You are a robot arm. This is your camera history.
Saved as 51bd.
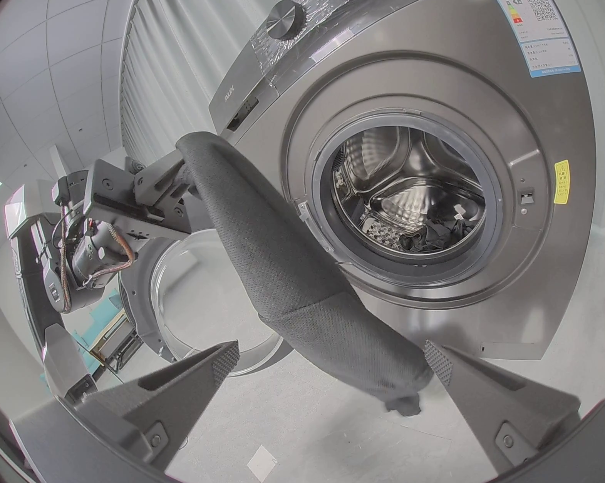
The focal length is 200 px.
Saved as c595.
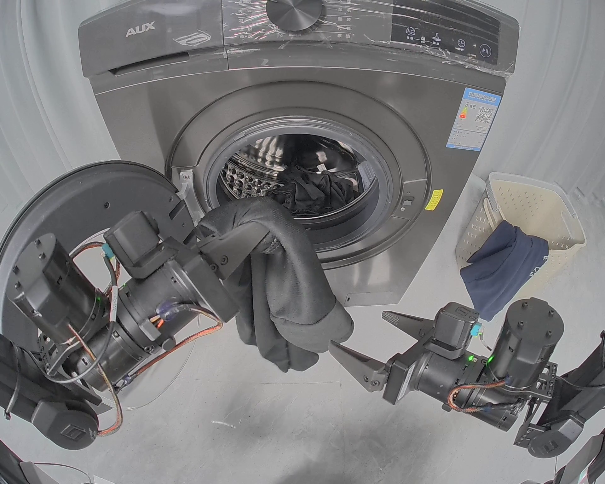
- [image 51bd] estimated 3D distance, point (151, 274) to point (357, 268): 17.1 inches
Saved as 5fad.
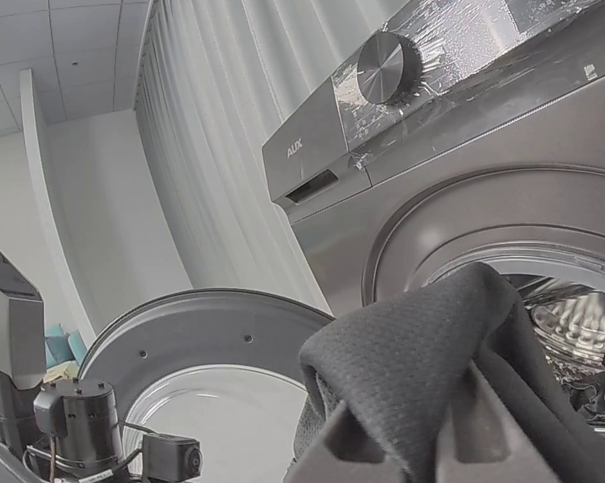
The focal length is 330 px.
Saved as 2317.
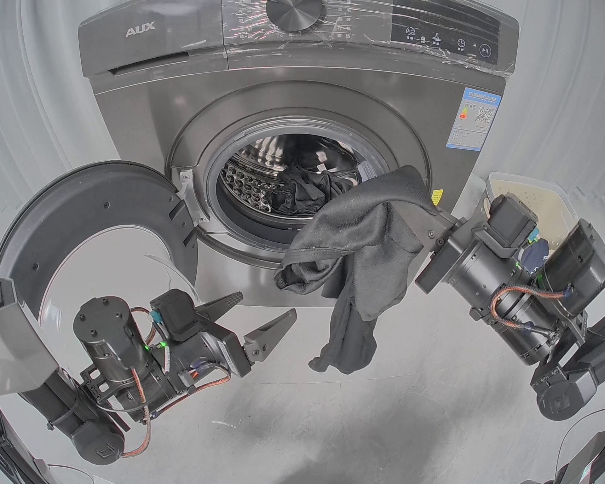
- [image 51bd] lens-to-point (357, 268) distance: 17.5 inches
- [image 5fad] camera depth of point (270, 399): 15.6 inches
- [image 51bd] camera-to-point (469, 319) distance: 12.2 inches
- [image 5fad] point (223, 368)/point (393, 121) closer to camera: Point (393, 121)
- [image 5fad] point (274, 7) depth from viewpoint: 43.9 inches
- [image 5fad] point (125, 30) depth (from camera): 105.2 inches
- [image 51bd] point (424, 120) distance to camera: 7.2 inches
